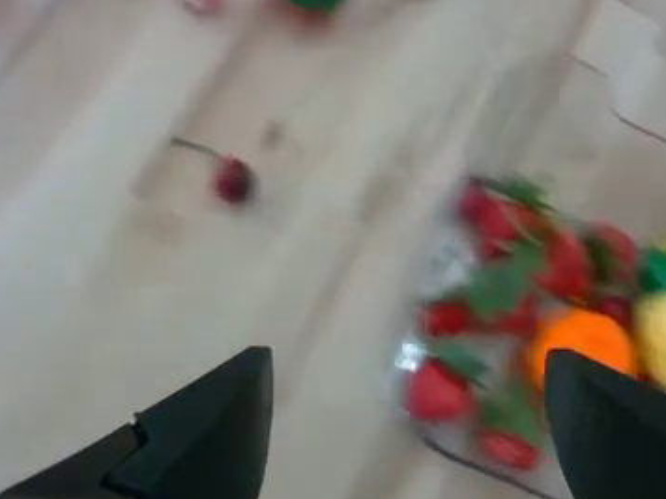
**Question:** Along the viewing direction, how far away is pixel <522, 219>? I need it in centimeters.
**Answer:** 30.8cm

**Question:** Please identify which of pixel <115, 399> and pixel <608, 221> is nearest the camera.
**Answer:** pixel <115, 399>

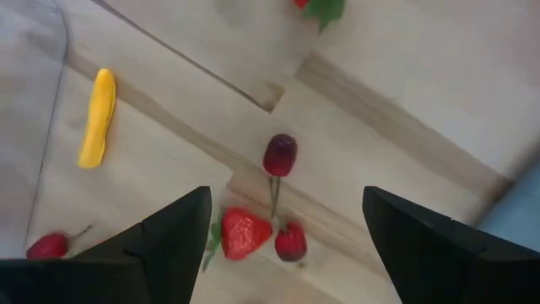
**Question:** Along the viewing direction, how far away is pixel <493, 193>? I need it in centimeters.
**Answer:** 16.2cm

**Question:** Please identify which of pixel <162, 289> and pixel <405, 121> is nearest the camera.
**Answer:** pixel <162, 289>

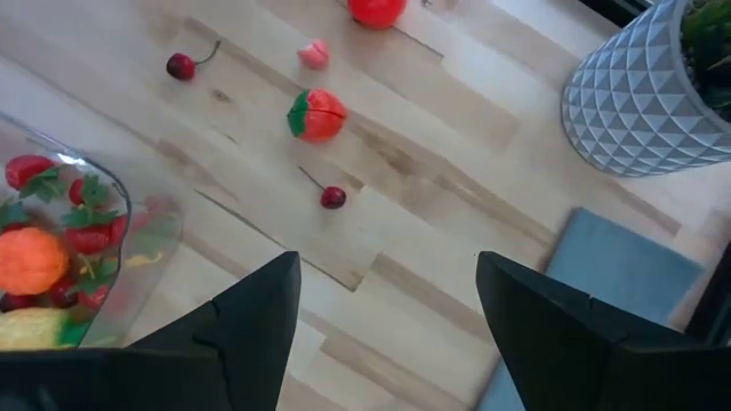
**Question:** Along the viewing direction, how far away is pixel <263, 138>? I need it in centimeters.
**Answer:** 33.8cm

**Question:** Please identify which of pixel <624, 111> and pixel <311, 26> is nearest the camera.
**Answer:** pixel <624, 111>

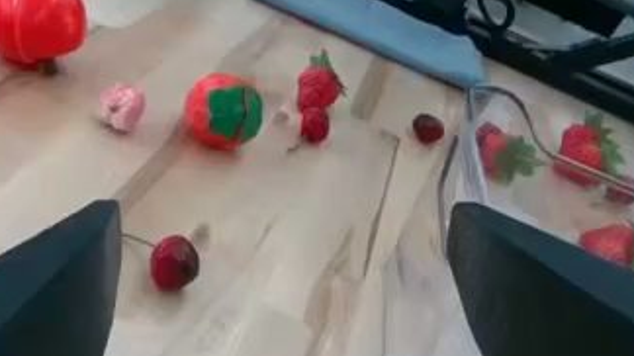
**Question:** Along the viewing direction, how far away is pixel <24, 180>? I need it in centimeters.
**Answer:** 26.3cm

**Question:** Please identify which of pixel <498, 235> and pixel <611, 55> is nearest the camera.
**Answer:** pixel <498, 235>

